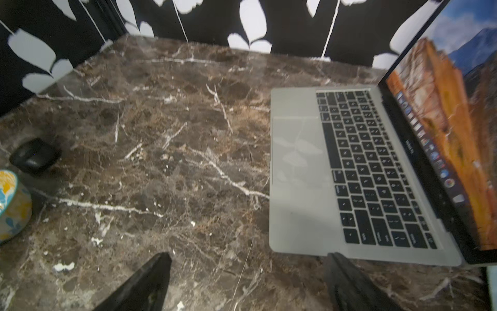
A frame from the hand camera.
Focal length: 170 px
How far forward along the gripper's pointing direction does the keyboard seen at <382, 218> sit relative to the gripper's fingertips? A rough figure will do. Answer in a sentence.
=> To be level with the keyboard seen at <382, 218>, the gripper must still advance 11 cm.
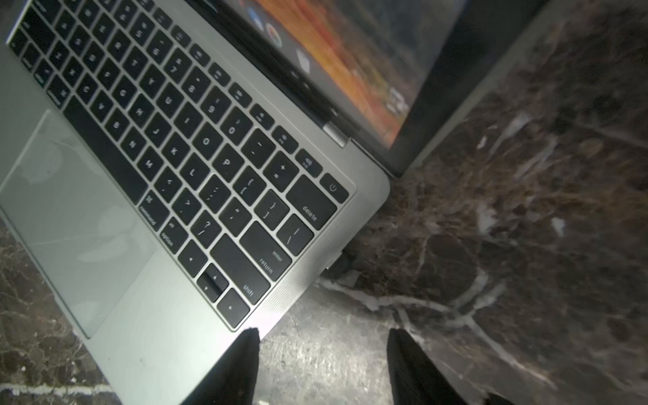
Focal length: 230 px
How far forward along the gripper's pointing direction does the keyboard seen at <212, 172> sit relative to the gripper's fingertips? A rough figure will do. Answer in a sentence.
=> To be level with the keyboard seen at <212, 172>, the gripper must still advance 7 cm.
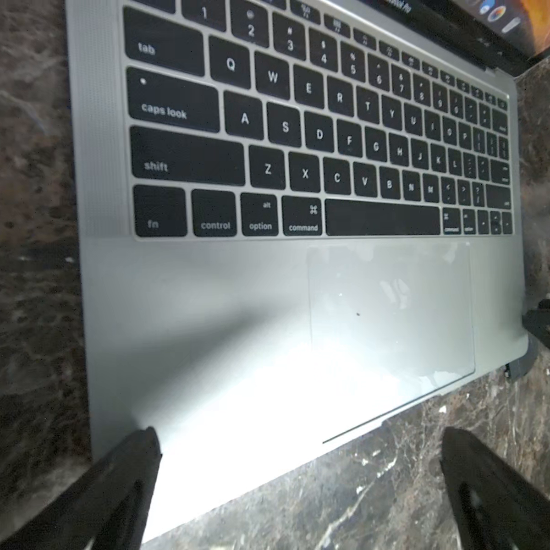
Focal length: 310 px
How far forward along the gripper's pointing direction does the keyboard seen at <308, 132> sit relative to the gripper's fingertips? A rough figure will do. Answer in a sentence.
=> To be level with the keyboard seen at <308, 132>, the gripper must still advance 9 cm.
